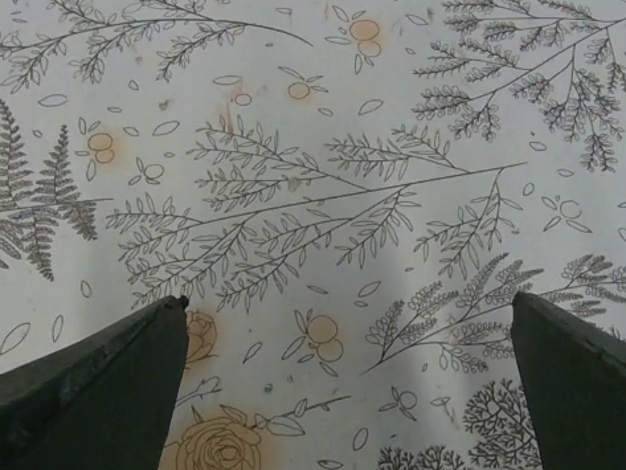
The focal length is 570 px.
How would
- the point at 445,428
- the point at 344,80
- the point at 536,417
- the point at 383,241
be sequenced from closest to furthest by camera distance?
the point at 536,417 < the point at 445,428 < the point at 383,241 < the point at 344,80

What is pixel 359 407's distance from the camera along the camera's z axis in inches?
7.32

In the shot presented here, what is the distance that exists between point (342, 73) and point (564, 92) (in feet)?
0.310

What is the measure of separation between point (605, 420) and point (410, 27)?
0.196 meters

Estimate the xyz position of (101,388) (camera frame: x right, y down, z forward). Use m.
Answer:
(-0.037, 0.027, 0.102)

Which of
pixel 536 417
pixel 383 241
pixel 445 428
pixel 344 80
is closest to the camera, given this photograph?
pixel 536 417

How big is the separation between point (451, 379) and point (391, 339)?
24 mm

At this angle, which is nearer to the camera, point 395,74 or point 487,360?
point 487,360

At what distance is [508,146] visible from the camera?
22.5cm

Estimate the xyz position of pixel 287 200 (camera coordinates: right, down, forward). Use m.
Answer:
(-0.009, -0.013, 0.213)

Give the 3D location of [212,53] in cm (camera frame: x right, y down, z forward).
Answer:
(-4.1, -7.4, 23.7)

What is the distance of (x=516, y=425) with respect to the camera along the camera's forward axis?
0.604 ft

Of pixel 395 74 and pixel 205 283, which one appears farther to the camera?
pixel 395 74

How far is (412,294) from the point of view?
201 mm

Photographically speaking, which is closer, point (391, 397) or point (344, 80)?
point (391, 397)

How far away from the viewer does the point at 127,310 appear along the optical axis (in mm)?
196

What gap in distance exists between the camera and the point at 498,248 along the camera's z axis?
0.683ft

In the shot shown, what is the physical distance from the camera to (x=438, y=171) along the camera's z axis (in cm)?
22.0

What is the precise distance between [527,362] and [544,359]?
0.014 metres

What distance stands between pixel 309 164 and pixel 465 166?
6.1 centimetres

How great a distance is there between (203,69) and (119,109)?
3.6 centimetres

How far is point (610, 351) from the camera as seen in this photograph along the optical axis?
0.324 feet

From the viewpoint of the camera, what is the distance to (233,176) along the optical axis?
0.217m
